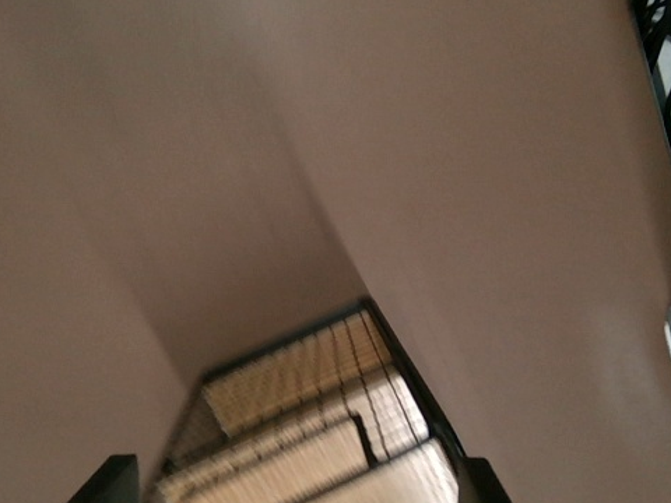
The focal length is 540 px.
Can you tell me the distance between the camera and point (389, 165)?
0.44 meters

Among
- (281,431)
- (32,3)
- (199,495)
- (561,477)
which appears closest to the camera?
(199,495)

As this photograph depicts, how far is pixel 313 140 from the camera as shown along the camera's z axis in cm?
43.4

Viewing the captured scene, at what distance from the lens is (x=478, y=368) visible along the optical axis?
1.517ft

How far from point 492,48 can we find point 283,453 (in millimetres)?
346

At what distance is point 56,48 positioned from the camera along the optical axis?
41.6cm

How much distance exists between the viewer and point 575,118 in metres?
0.44

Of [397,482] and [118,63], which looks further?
[118,63]

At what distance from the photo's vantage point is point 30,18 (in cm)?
41.2

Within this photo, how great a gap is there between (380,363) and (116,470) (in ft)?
0.65

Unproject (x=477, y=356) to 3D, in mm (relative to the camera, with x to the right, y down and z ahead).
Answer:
(122, 91, 461)

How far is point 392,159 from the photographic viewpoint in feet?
1.44

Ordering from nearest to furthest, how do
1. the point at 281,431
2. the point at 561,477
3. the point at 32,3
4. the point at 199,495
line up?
the point at 199,495
the point at 281,431
the point at 32,3
the point at 561,477

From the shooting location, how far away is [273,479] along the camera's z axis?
24.6cm

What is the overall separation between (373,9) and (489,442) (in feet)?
1.23

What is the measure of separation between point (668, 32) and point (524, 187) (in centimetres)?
16.4

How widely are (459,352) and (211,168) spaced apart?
25.6cm

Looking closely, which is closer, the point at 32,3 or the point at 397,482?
the point at 397,482

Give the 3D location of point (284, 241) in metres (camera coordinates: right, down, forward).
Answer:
(-0.041, -0.008, 0.441)

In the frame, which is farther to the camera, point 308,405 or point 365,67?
point 365,67

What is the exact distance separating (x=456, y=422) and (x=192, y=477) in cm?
25.9

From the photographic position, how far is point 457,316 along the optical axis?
45.6 centimetres

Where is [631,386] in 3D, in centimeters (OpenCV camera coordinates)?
(26.3, 12.0, 47.3)
